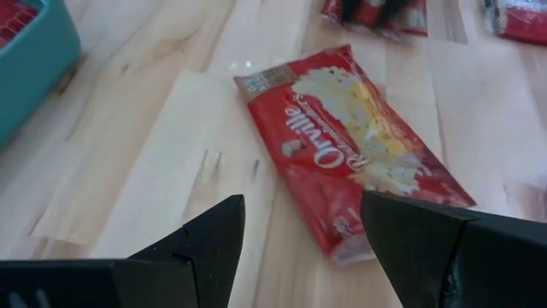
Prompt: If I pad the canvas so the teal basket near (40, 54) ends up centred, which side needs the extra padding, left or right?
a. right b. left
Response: b

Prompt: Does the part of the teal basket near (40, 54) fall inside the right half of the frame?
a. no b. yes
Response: a

